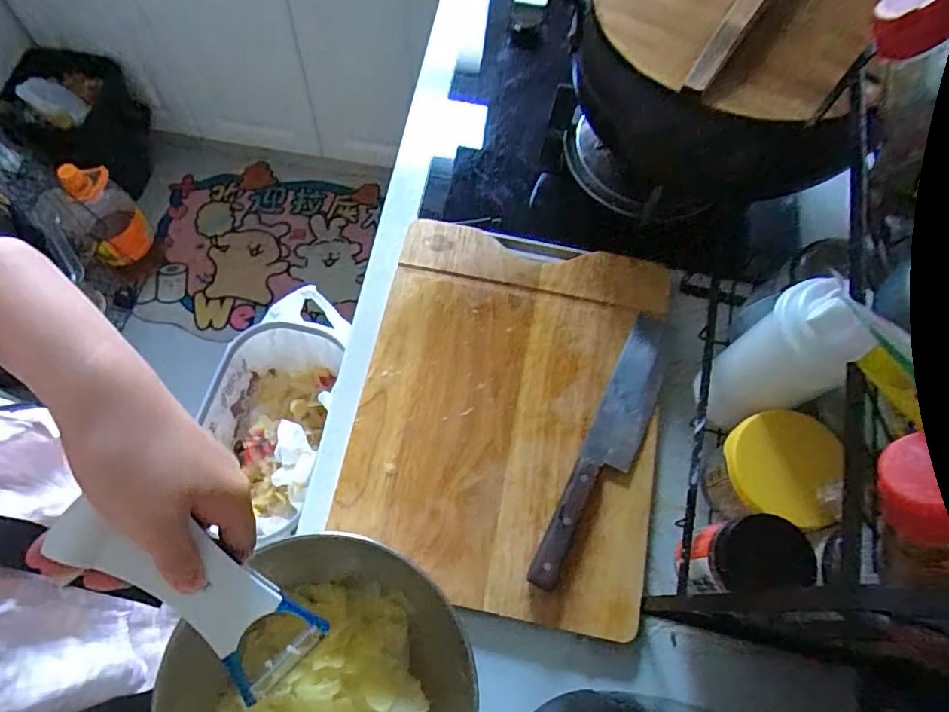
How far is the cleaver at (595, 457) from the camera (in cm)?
50.9
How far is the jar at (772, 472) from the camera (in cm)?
45.6
